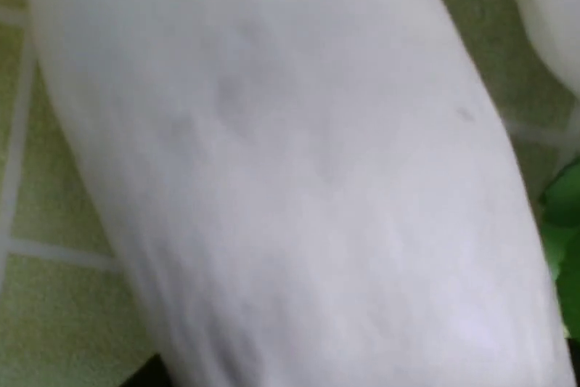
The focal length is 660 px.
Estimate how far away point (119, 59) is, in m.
0.073
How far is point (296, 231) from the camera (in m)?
0.072
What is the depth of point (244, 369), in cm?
7.3
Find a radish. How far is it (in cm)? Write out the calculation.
Pixel: (282, 124)
Opposite edges: (119, 258), (509, 142)
Size in the image = √((509 − 119)² + (258 − 142)²) = 407 px
True size ≈ 4.9 cm
Depth = focal length × true size / size in the image = 660 × 4.9 / 407 = 7.9 cm
